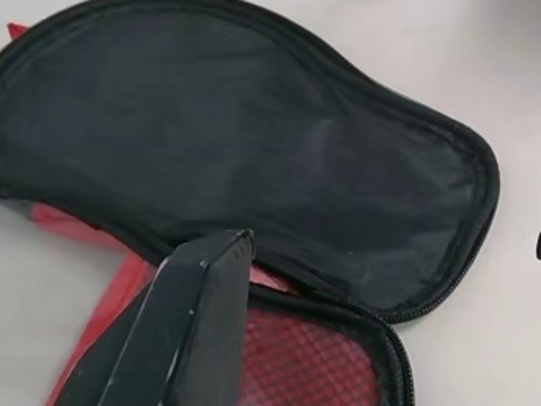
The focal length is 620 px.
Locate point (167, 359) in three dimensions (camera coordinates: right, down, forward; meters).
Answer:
(-0.010, 0.016, 0.065)

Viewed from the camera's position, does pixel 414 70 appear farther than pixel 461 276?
Yes

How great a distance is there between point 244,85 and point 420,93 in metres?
0.089

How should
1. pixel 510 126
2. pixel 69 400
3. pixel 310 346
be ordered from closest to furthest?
pixel 69 400
pixel 310 346
pixel 510 126

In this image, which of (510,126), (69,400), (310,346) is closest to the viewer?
(69,400)

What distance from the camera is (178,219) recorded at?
0.865 feet

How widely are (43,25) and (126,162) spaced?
120mm

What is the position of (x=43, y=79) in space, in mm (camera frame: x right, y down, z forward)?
(-115, -63, 334)

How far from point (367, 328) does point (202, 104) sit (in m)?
0.148

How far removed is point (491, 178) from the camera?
0.870ft

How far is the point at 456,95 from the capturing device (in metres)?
0.305

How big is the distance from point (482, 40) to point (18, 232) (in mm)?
248

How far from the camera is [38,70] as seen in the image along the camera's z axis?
0.338m

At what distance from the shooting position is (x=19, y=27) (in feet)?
1.196

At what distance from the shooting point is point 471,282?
240 mm

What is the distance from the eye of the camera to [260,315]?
0.227m

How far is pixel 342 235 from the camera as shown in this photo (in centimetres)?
25.5

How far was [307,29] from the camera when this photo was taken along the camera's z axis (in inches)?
13.60

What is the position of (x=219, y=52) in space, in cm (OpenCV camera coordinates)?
(-2.6, -8.0, 33.6)

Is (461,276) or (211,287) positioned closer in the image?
(211,287)

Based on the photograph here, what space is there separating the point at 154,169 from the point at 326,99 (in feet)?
0.291

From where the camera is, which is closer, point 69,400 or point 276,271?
point 69,400

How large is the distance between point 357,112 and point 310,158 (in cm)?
3.7
